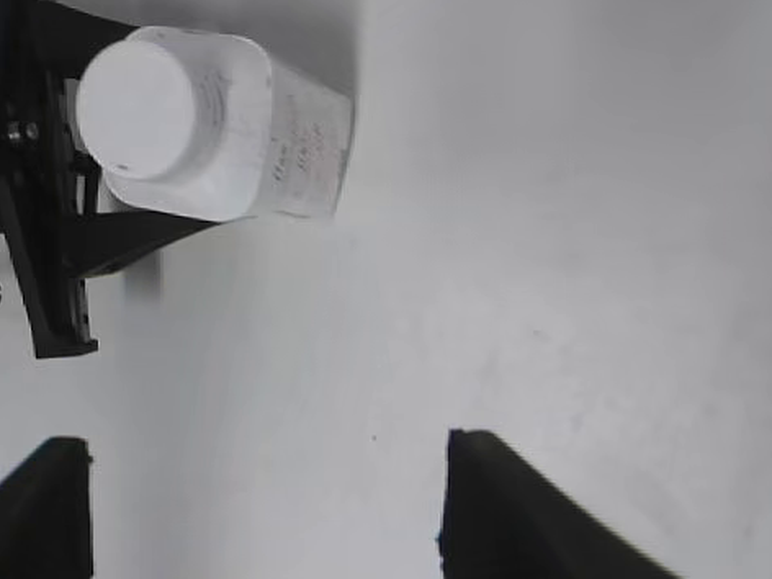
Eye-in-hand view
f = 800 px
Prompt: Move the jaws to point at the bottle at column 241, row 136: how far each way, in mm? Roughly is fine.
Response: 5 to the left; 25 up

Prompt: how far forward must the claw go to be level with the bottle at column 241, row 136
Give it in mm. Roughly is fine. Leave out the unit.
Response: 145

